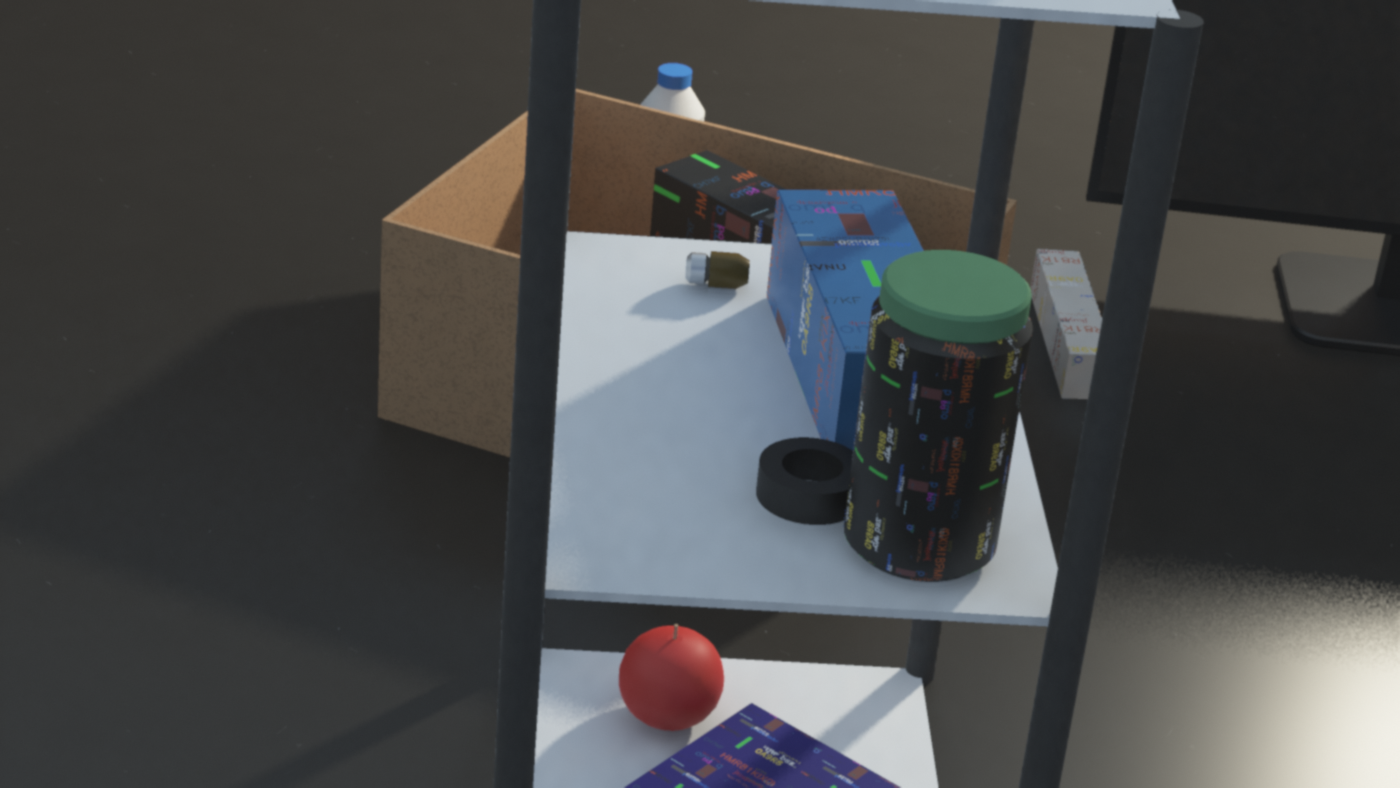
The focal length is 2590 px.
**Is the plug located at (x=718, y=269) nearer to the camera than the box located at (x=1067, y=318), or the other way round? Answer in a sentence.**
When the box located at (x=1067, y=318) and the plug located at (x=718, y=269) are compared by distance to the camera, the closer is the plug.

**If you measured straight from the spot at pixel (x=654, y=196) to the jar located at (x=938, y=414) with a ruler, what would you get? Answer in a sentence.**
The distance from the spot at pixel (x=654, y=196) to the jar located at (x=938, y=414) is 86 cm.

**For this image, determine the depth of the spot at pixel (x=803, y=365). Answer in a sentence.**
The spot at pixel (x=803, y=365) lies at roughly 144 cm from the camera.

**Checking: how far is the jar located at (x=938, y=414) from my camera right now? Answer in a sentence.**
The distance from the camera to the jar located at (x=938, y=414) comes out to 124 cm.

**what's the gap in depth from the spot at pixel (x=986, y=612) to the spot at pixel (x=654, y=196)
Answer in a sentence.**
Taking the spot at pixel (x=986, y=612) as the reference, the spot at pixel (x=654, y=196) is farther away by 79 cm.

